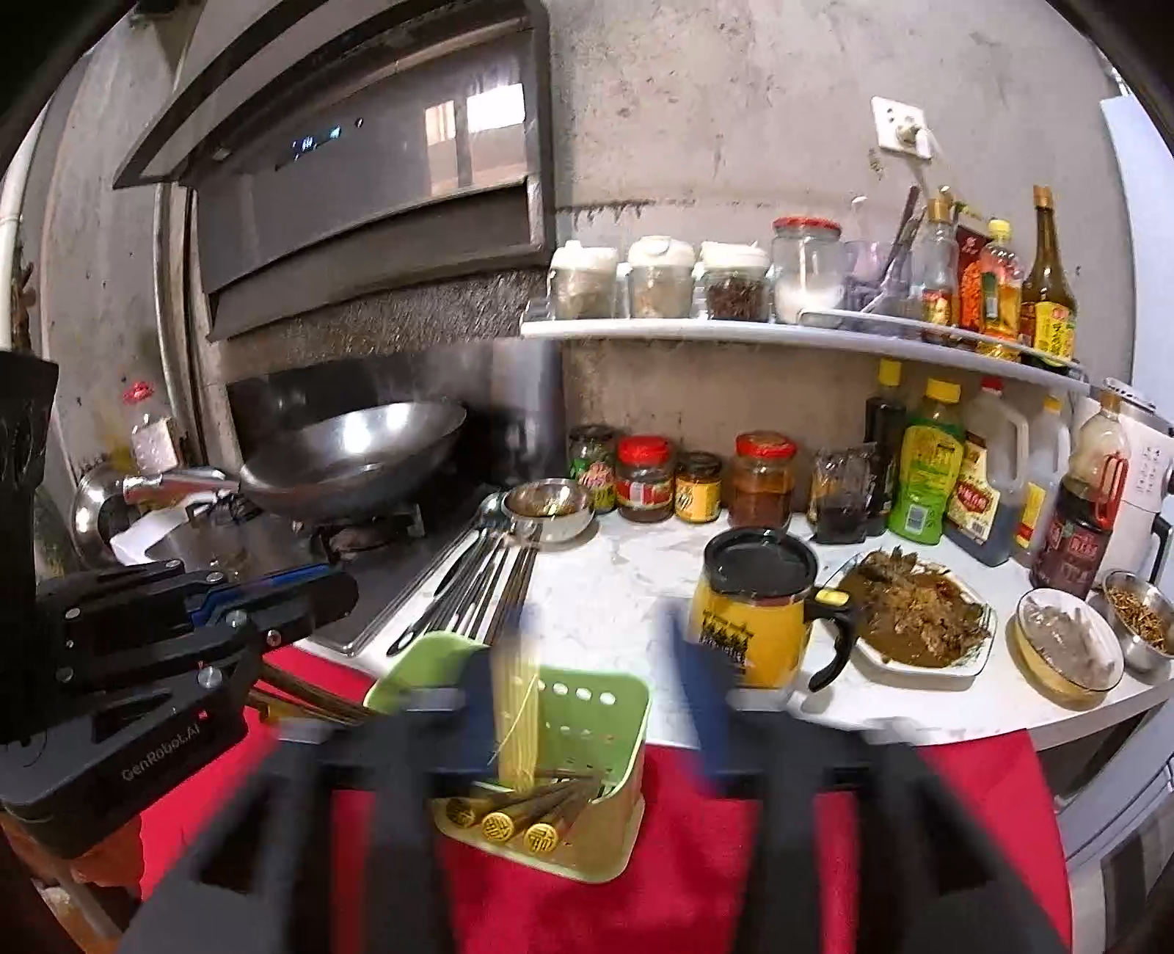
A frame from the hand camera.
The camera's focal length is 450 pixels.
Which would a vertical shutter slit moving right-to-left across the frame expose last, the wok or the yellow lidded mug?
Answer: The wok.
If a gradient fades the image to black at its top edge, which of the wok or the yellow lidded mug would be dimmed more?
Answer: The wok.
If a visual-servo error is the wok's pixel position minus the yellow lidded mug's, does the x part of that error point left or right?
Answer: Left.
